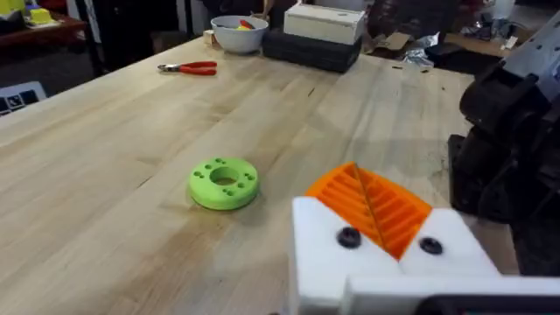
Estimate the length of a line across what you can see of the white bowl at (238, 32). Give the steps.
Actual size ≈ 12.6 cm
Edges: (214, 33), (263, 35)
Size in the image = sqrt((263 - 214)^2 + (35 - 33)^2) = 49 px
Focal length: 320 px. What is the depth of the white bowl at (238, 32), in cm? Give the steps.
Distance = focal length * actual size / size in the image = 320 * 12.6 / 49 = 82.3 cm
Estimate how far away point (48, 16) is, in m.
1.346
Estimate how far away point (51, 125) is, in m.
0.514
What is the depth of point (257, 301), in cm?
29.8
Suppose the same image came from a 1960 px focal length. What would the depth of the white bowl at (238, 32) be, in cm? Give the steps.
Distance = focal length * actual size / size in the image = 1960 * 12.6 / 49 = 504.0 cm
